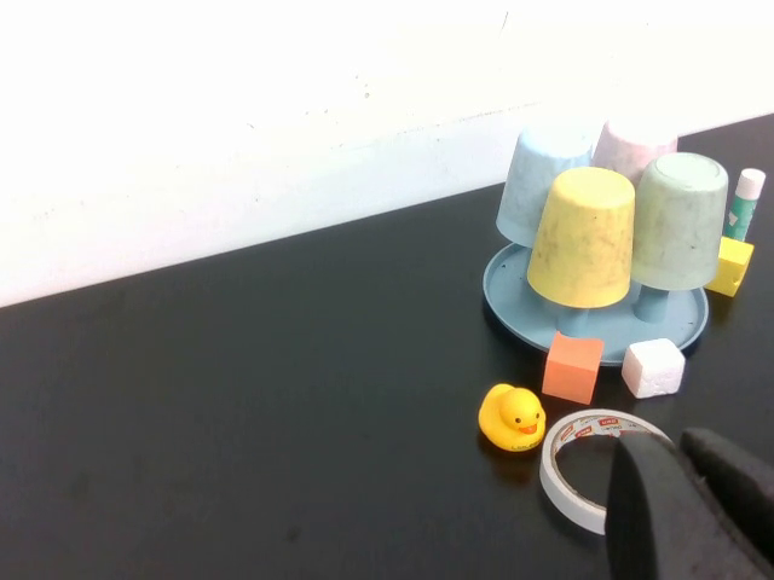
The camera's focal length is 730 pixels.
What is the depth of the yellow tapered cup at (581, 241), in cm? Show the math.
Physical size ≈ 11.0 cm
Endpoints: (576, 307), (587, 166)
Size in the image = √((587 - 576)² + (307 - 166)²) = 141 px
Distance = focal length · physical size / size in the image = 730 · 11.0 / 141 = 57.0 cm
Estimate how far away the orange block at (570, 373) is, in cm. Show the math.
Physical size ≈ 4.7 cm
Endpoints: (564, 398), (579, 339)
Size in the image = √((579 - 564)² + (398 - 339)²) = 61 px
Distance = focal length · physical size / size in the image = 730 · 4.7 / 61 = 56.2 cm
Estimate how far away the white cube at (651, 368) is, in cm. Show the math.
Physical size ≈ 4.6 cm
Endpoints: (622, 373), (684, 363)
Size in the image = √((684 - 622)² + (373 - 363)²) = 63 px
Distance = focal length · physical size / size in the image = 730 · 4.6 / 63 = 53.3 cm
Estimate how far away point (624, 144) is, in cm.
59.3
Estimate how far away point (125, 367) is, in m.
0.565
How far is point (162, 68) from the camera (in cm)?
57.3
